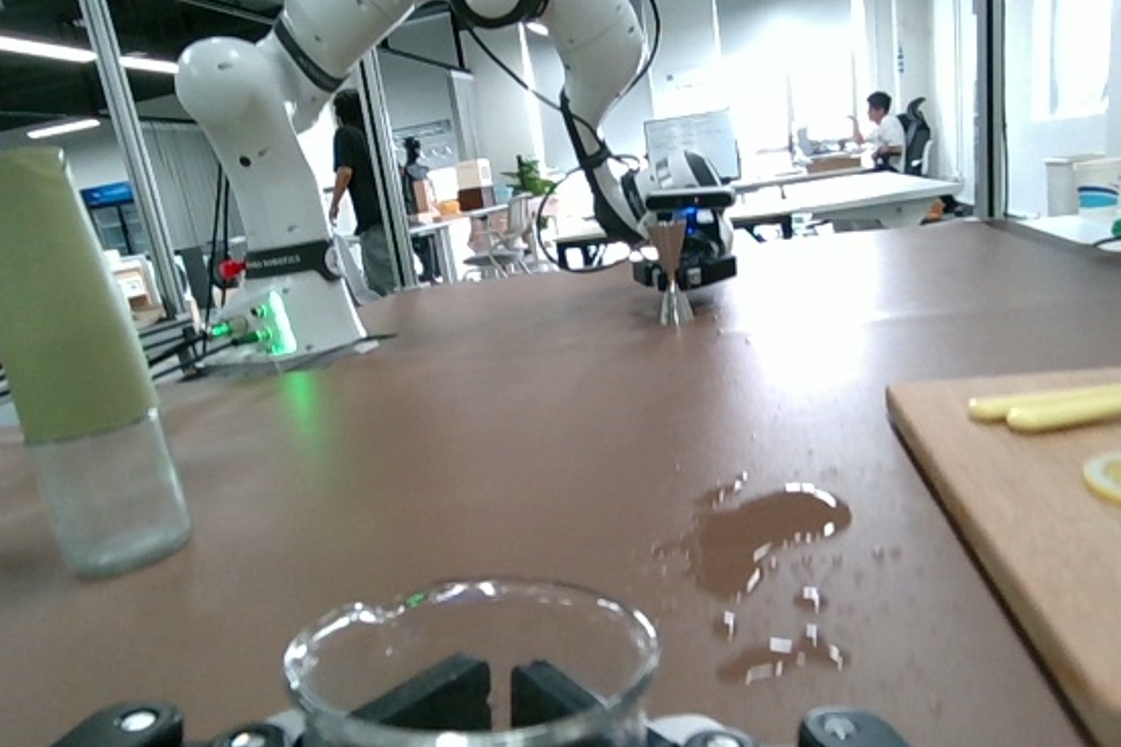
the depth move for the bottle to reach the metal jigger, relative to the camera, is farther
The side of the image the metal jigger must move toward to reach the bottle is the left.
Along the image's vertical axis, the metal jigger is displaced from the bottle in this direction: up.
